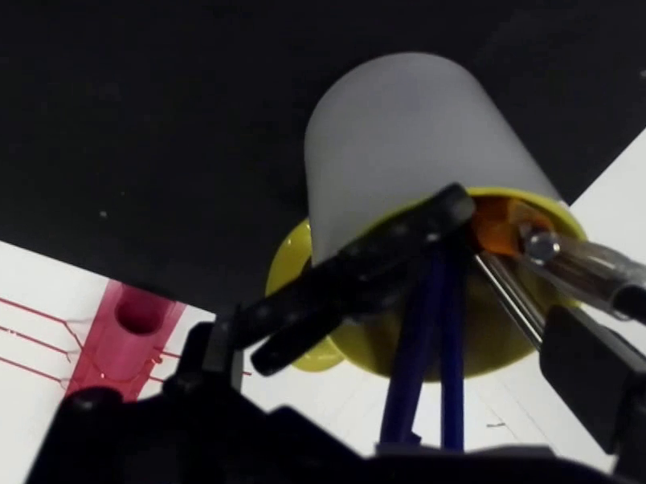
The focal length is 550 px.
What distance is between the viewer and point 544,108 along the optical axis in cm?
23.9

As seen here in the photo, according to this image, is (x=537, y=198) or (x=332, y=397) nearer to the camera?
(x=537, y=198)

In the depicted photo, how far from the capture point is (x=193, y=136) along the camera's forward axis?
0.238 metres

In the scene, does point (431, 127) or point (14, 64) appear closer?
point (431, 127)

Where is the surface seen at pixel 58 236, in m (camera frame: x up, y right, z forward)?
(0.003, -0.134, 0.269)

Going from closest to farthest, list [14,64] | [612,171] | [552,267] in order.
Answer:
[552,267]
[14,64]
[612,171]

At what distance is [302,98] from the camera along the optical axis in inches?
9.05

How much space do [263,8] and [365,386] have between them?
0.777 ft

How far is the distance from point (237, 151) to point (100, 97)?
62 millimetres

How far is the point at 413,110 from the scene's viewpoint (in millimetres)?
185

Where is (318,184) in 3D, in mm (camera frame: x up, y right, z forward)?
(21, -2, 198)

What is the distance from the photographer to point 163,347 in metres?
0.323

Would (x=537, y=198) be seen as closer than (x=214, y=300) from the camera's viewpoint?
Yes

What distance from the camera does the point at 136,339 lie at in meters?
0.283

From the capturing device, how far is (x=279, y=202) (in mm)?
261

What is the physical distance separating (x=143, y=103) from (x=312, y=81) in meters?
0.072

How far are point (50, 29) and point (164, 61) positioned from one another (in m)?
0.045

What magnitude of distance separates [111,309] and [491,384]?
23.5 cm

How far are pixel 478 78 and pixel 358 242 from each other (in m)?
0.124

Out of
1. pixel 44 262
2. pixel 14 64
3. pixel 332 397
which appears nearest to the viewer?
pixel 14 64

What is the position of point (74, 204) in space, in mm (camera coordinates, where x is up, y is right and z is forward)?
(18, -120, 258)

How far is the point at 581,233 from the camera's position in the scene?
0.517 ft

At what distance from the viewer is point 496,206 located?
0.538 ft
